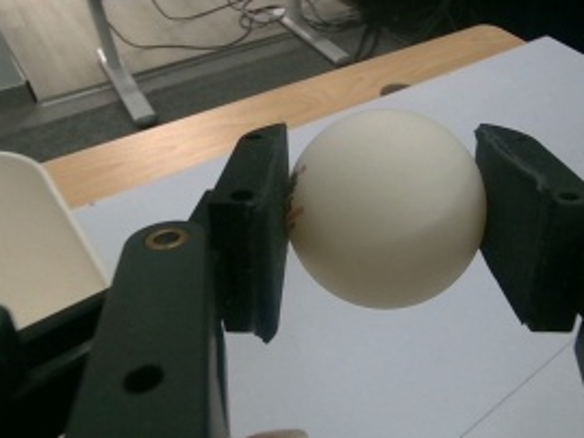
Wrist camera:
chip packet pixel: not found
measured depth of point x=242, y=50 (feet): 6.6
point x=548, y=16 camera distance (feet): 4.3
